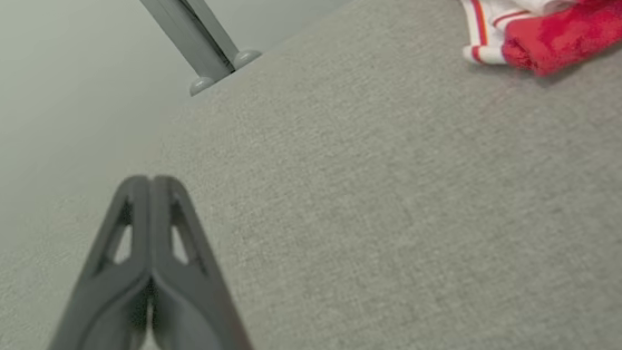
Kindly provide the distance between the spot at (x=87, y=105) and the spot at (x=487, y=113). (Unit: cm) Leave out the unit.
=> 60.1
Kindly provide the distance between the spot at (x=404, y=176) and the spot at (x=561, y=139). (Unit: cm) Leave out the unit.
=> 5.8
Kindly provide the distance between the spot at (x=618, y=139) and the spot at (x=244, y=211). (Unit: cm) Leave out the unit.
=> 15.5
